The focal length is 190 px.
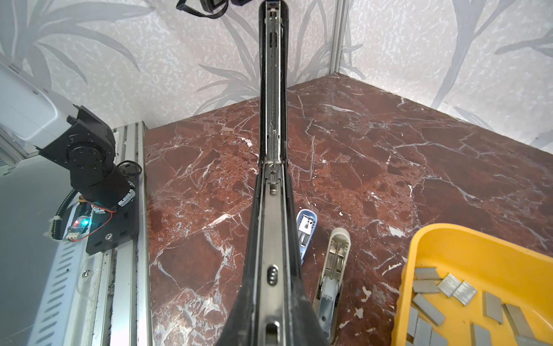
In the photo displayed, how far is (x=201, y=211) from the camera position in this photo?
1.113 ft

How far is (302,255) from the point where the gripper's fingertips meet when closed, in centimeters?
17.2

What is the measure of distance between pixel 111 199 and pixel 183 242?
151mm

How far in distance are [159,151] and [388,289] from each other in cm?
51.4

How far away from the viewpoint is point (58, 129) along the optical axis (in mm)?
245

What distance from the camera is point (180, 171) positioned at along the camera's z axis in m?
0.420

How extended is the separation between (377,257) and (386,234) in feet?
0.132

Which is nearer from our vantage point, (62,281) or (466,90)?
(62,281)

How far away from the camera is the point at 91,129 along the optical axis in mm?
274

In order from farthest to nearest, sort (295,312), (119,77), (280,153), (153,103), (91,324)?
(153,103), (119,77), (91,324), (280,153), (295,312)

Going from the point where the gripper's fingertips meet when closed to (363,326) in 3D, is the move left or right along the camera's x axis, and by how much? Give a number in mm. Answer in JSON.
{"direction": "right", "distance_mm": 103}

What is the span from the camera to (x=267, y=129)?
0.158 metres

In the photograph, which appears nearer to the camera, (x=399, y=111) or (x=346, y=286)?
(x=346, y=286)

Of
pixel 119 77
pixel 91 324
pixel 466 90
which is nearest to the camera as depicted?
pixel 91 324

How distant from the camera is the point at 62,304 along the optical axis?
0.827 feet

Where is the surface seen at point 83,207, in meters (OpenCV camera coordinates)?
(-0.345, 0.057, 0.362)

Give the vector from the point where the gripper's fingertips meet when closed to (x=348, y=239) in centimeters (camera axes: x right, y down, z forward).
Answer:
(8.7, 1.6, 11.7)

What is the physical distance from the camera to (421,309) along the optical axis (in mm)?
212

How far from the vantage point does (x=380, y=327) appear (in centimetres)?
21.0

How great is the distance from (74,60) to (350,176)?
0.688 metres

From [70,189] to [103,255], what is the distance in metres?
0.213

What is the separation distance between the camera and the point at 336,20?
691 mm

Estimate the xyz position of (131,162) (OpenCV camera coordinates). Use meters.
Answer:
(-0.297, -0.024, 0.421)

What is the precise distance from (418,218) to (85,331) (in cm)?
46.3

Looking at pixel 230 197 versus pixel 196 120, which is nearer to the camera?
pixel 230 197

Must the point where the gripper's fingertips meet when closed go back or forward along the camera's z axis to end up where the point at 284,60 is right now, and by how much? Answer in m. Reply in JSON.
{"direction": "forward", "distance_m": 0.069}

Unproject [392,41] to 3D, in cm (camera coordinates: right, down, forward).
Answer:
(36.7, -37.1, 58.1)
